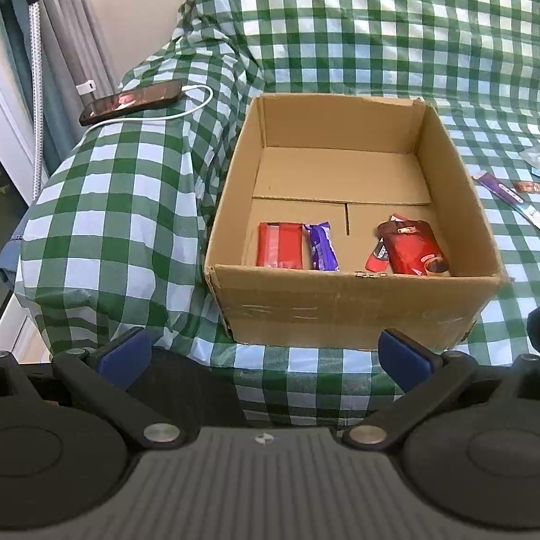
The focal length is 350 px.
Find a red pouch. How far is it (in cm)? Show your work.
Pixel: (280, 240)
Endpoints: (259, 243), (302, 246)
Size in pixels = √((302 - 259)² + (246 - 243)²) = 43 px
Physical size ≈ 5.4 cm
Distance = focal length · physical size / size in pixels = 350 · 5.4 / 43 = 44.0 cm
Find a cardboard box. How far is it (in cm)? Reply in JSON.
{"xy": [345, 161], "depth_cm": 55.1}
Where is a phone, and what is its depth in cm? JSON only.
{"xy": [164, 93], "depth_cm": 47.0}
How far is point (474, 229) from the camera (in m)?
0.336
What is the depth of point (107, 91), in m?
0.951
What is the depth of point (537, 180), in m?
0.521
